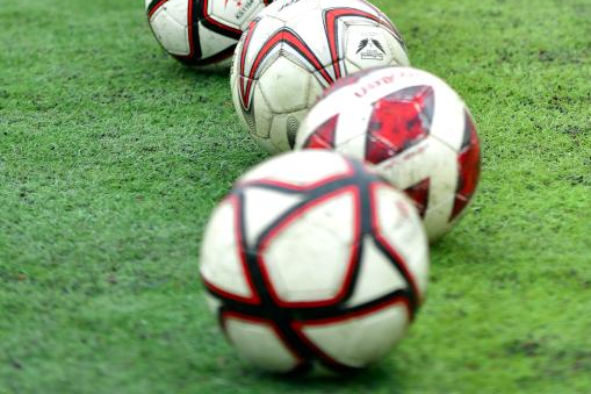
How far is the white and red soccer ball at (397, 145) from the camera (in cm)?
505.5
